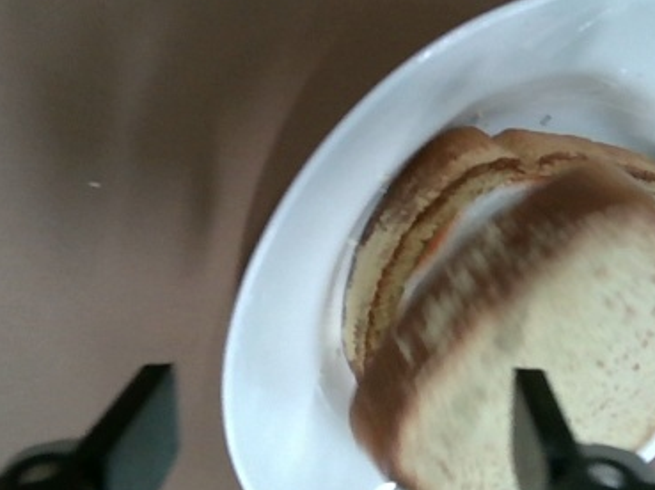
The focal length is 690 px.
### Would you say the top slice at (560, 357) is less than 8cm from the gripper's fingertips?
Yes

